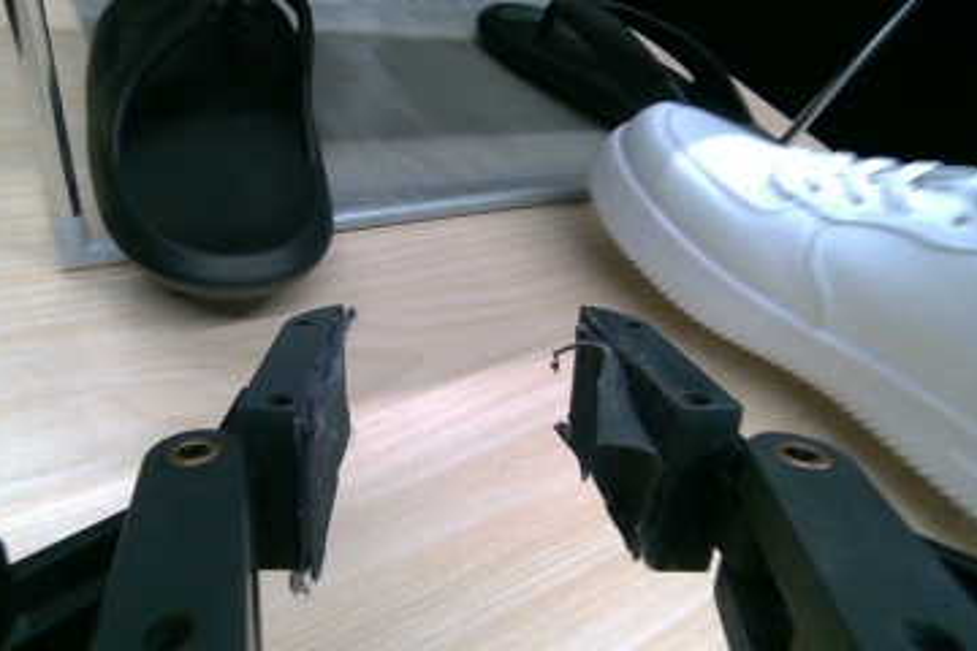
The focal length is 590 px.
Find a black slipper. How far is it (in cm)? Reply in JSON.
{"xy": [207, 166], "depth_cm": 24.5}
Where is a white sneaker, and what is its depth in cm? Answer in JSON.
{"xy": [812, 250], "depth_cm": 24.9}
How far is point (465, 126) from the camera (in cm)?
38.6
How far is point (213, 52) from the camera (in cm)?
31.6
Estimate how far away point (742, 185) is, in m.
0.271
